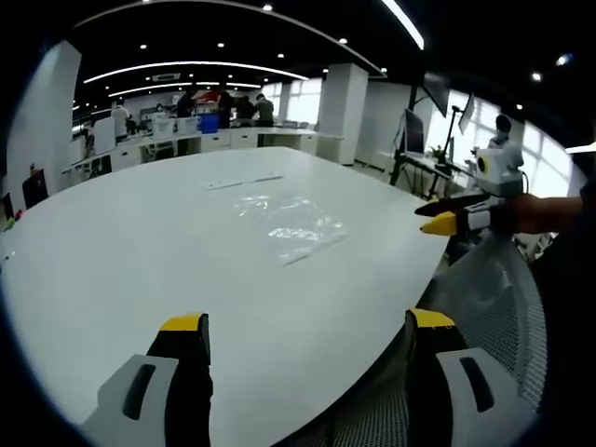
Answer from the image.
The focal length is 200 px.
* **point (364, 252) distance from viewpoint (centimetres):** 38
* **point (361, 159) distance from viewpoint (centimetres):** 494
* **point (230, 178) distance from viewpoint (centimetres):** 67
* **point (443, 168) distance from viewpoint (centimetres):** 74
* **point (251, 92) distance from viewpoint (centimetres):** 564
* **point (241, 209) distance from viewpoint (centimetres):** 47
